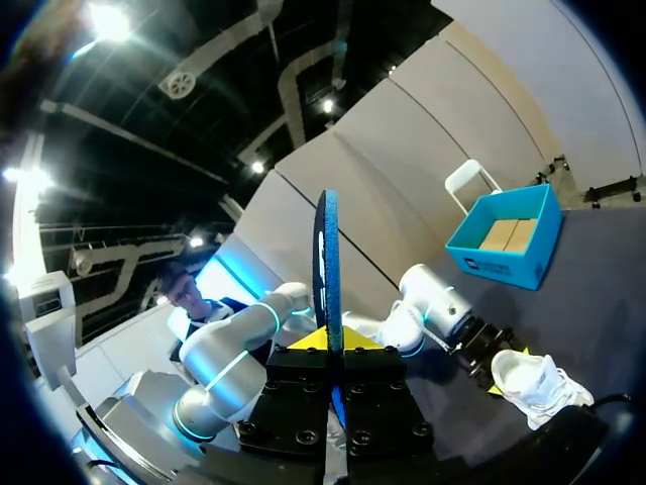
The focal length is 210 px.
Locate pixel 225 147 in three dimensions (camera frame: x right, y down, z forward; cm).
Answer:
(-269.2, -245.3, 421.1)

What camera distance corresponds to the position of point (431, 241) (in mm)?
1922

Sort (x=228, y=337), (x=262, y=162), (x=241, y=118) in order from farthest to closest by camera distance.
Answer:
(x=262, y=162) → (x=241, y=118) → (x=228, y=337)

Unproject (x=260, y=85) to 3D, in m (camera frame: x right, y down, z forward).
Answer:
(-1.592, -3.415, 3.274)

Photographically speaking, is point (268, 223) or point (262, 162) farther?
point (262, 162)

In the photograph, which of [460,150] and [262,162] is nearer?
[460,150]

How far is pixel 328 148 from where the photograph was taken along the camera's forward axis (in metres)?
1.75

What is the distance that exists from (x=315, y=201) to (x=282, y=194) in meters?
0.28

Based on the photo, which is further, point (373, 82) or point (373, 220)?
point (373, 82)

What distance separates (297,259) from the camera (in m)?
1.86

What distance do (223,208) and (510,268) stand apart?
6571mm

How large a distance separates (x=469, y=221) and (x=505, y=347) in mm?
573

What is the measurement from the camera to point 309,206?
162.1cm

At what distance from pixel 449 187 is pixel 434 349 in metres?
1.63

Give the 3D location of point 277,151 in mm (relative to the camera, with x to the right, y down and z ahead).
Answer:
(-1671, -2719, 5335)

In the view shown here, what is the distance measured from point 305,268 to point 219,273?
2.667 ft

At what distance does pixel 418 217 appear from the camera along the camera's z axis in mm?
1915

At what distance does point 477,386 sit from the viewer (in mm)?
347

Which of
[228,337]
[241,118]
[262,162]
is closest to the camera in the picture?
[228,337]

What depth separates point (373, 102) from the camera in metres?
1.65

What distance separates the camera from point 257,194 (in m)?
1.69

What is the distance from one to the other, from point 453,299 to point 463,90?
6.671ft

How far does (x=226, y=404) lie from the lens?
0.841ft
